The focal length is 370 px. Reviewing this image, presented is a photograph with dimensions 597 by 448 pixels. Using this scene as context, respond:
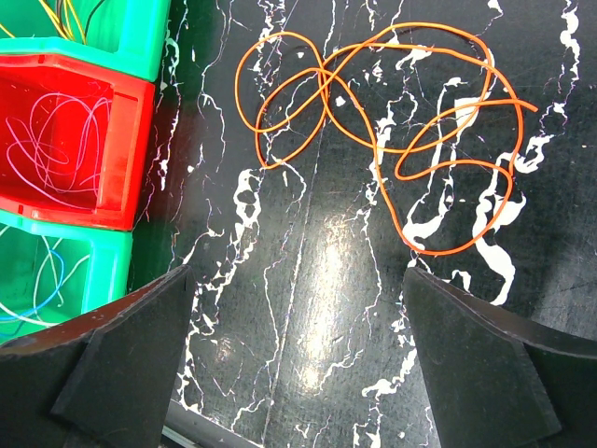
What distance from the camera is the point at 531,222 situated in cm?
19.7

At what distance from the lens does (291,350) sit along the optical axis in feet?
0.853

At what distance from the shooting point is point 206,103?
11.68 inches

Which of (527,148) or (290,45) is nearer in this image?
(527,148)

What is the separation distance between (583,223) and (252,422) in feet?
0.826

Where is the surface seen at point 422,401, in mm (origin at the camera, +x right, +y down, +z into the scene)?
(73, 106, 221)

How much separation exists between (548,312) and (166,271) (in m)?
0.277

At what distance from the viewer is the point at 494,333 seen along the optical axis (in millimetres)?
79

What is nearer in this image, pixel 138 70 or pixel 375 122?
pixel 375 122

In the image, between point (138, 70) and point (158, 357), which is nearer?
point (158, 357)

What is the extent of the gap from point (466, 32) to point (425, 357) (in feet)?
0.623

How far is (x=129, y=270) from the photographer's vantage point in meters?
0.333

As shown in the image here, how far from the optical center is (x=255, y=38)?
27.7 centimetres

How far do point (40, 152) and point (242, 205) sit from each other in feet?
0.828

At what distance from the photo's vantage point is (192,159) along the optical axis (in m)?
0.303

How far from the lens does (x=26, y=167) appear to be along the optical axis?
1.201ft

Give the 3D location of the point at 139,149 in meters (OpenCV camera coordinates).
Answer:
(-0.131, -0.063, 0.292)

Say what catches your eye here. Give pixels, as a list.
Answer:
- orange cable [392,122]
